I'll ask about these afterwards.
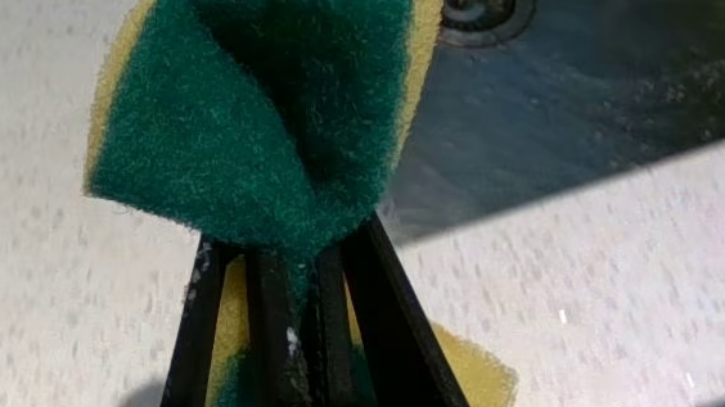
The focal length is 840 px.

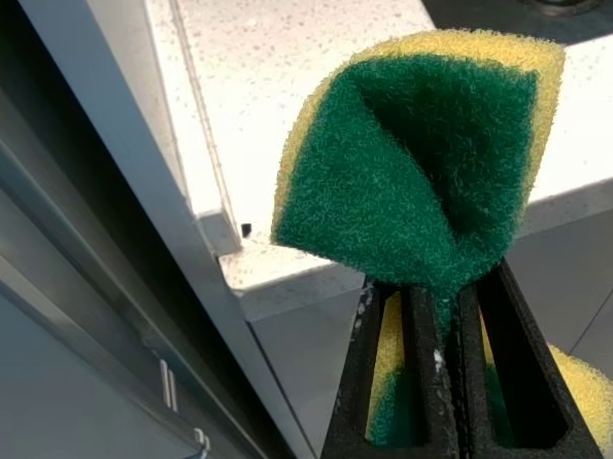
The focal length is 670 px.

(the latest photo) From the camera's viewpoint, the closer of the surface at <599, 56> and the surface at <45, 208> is the surface at <45, 208>.
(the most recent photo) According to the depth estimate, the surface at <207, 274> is 35.3cm from the camera.
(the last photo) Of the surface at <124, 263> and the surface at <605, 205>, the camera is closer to the surface at <124, 263>.
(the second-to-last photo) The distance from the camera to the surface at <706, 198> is 38.5cm.
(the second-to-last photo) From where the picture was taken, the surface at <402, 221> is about 62.4cm away.
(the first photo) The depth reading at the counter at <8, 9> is 37.4cm.
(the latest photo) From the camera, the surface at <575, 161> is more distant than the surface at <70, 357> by 6.8cm.
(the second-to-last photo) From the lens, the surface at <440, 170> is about 65.0cm away.
